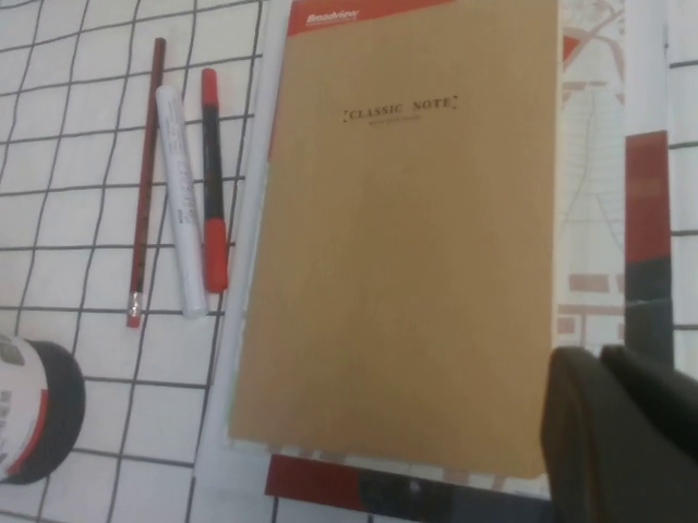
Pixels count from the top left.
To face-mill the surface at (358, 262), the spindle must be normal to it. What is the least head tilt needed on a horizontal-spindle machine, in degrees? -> 89
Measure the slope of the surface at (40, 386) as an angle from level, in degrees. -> 88
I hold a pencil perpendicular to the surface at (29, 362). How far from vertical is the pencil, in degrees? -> 90
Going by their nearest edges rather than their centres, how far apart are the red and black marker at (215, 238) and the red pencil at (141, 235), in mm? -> 34
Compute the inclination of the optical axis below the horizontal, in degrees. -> 61
